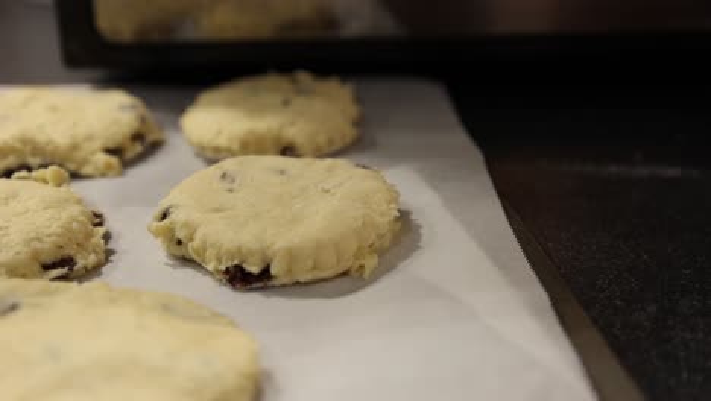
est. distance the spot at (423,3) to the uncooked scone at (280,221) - 14cm.
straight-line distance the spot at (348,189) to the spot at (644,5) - 15cm.
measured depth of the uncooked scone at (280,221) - 37cm.
